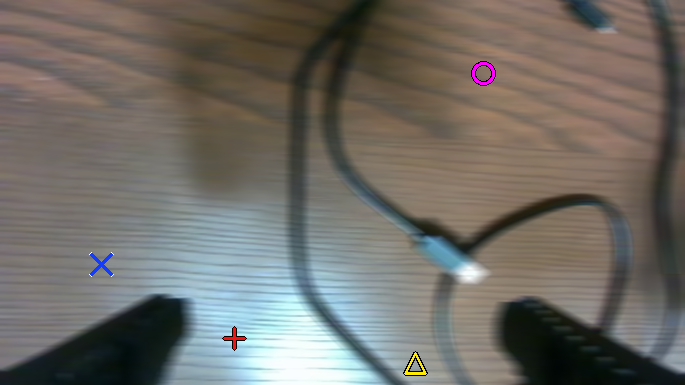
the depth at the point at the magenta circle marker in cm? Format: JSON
{"estimate_cm": 19.4}
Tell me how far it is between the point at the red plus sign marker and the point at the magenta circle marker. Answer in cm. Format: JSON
{"estimate_cm": 20.1}
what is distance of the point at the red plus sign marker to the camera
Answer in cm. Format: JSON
{"estimate_cm": 18.8}
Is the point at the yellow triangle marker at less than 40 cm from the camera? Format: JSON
{"estimate": true}
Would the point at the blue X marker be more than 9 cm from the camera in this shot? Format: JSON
{"estimate": true}
